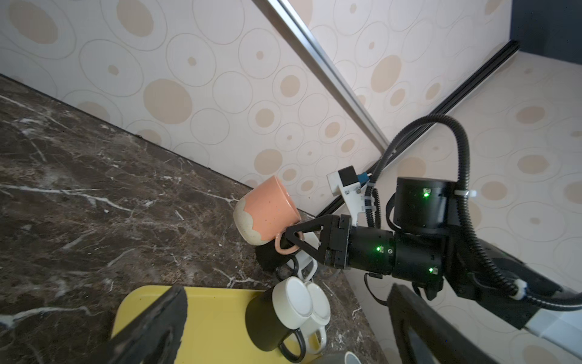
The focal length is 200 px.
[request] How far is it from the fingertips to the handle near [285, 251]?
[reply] 25.3 cm
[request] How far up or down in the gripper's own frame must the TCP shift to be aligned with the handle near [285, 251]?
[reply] down: 16.1 cm
